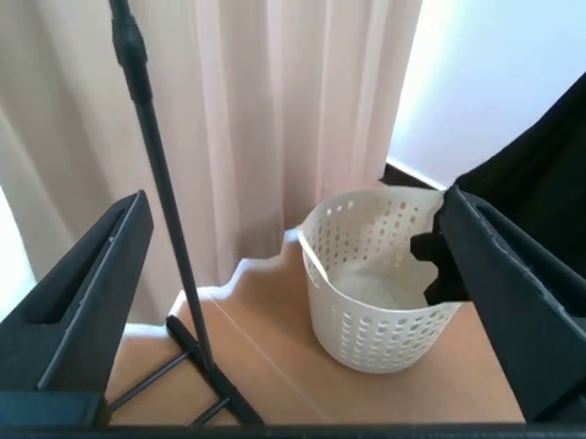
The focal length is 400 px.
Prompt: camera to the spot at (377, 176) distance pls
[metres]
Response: 1.472 metres

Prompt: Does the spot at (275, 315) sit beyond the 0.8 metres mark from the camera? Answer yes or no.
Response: Yes

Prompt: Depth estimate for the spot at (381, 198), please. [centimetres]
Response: 103.4 centimetres

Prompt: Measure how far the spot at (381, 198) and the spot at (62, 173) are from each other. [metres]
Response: 0.723 metres

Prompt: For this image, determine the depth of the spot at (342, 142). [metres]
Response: 1.222 metres

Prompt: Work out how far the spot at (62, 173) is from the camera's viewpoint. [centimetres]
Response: 68.8 centimetres

